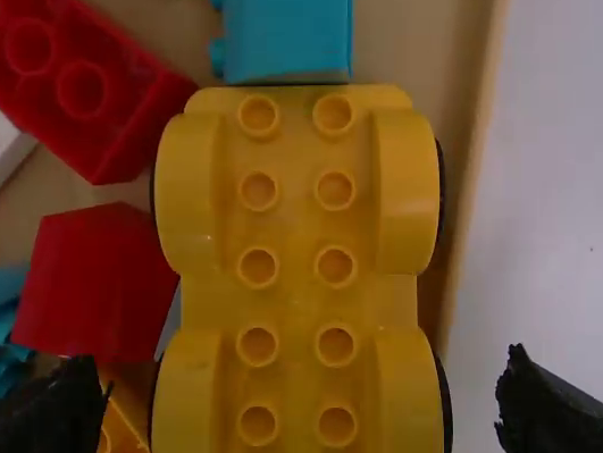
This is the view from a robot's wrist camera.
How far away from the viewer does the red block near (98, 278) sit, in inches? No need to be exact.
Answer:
4 in.
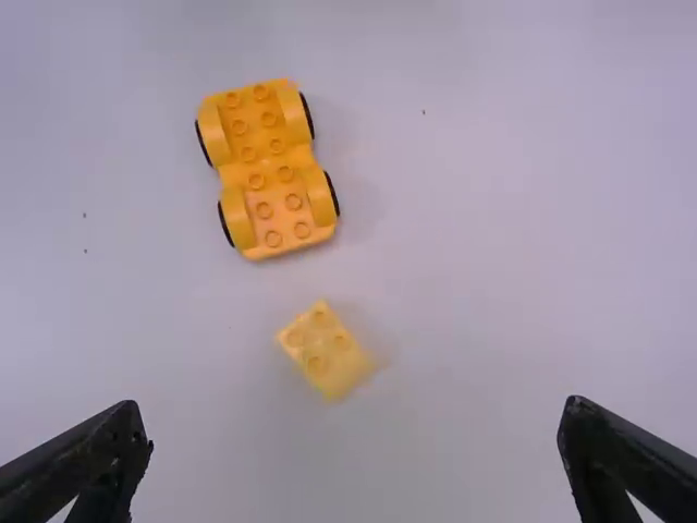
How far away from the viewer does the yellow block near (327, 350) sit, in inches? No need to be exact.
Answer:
9 in.
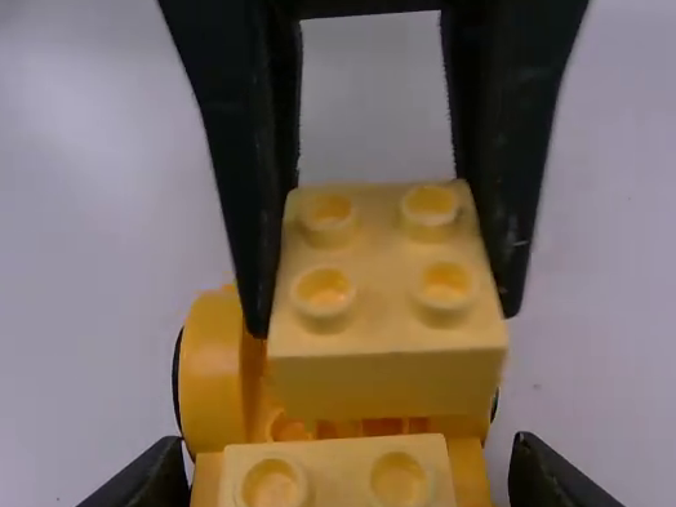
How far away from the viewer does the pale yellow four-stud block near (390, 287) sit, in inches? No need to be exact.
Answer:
3 in.
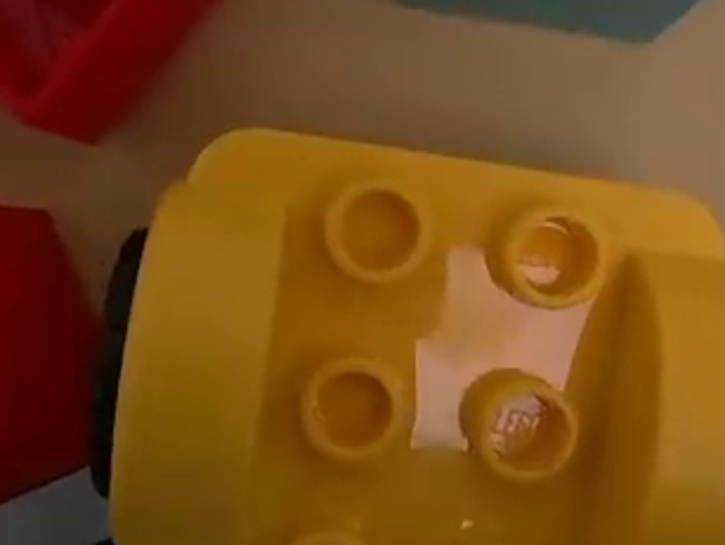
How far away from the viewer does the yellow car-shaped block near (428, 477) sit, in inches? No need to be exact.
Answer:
3 in.
